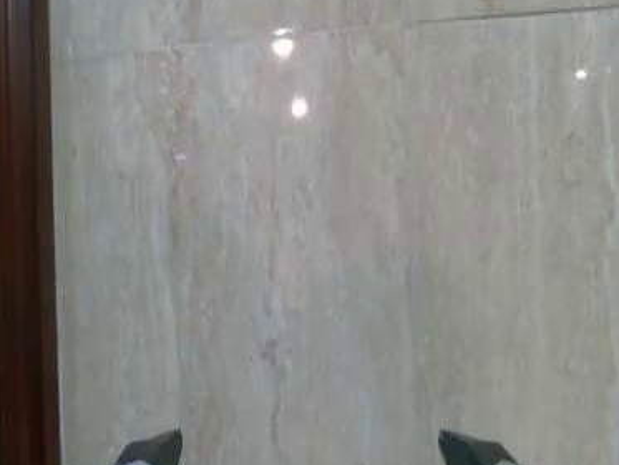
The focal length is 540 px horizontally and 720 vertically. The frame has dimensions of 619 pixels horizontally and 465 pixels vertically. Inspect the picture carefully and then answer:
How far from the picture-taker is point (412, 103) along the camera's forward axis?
36.7 cm

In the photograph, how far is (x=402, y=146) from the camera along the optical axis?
36.5 cm

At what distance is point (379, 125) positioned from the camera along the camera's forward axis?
1.204 ft

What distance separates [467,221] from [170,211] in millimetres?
201

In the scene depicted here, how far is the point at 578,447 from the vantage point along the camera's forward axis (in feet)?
1.144

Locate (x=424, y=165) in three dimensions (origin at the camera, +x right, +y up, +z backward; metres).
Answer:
(0.076, 0.033, -0.364)

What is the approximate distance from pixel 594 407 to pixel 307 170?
219 millimetres

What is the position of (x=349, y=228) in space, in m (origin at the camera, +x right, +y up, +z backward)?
(0.026, 0.002, -0.364)

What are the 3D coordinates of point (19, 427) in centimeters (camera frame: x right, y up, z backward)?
(-19.2, -9.7, -34.1)

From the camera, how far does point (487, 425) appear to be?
1.156 ft

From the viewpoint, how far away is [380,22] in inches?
14.61

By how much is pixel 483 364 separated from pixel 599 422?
0.256 feet

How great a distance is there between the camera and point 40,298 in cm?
34.9

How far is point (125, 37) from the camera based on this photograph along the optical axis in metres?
0.379

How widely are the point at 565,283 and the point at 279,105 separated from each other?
0.207 meters

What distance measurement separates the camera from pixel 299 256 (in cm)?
36.4

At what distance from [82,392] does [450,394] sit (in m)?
0.252
